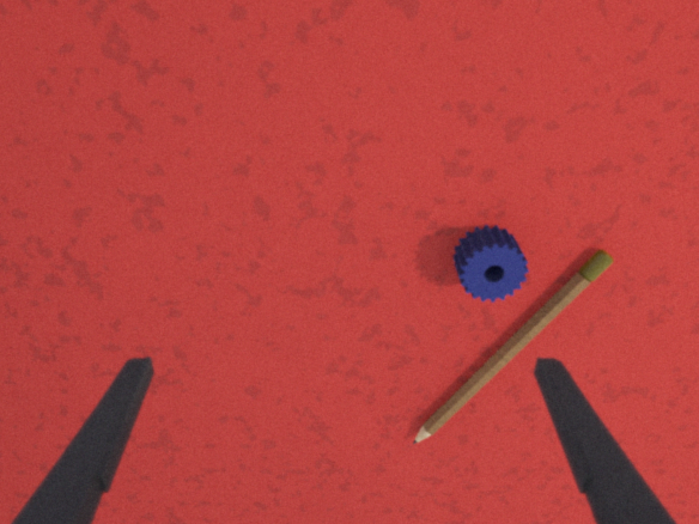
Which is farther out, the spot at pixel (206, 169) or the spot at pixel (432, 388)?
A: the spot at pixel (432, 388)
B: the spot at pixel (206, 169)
A
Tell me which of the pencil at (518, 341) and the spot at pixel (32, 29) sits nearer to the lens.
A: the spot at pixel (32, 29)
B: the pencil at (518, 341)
A
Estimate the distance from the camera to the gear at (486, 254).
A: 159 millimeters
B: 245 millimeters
B
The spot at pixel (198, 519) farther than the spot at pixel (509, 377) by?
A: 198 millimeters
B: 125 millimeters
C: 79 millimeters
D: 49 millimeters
D
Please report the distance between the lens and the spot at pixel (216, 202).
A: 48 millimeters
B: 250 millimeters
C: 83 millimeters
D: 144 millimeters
B
